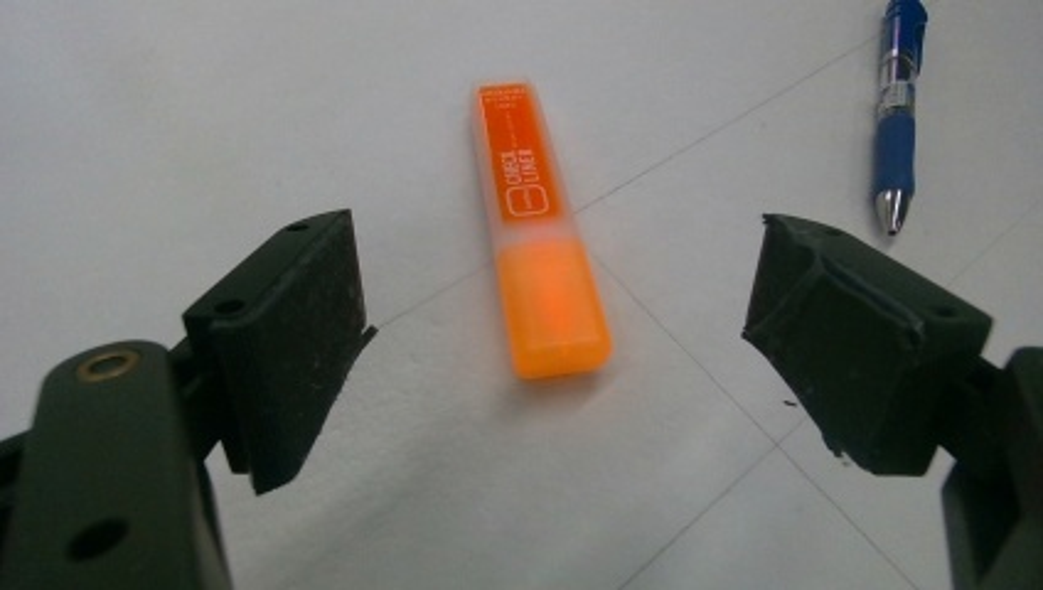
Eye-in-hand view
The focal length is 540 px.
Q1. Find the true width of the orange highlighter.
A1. Measured across, the orange highlighter comes to 0.9 inches.

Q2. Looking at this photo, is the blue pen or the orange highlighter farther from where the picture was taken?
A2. Measured from the camera, the farther of the blue pen and the orange highlighter is the blue pen.

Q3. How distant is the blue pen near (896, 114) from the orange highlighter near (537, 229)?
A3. The segment joining the orange highlighter and the blue pen has a length of 5.9 inches.

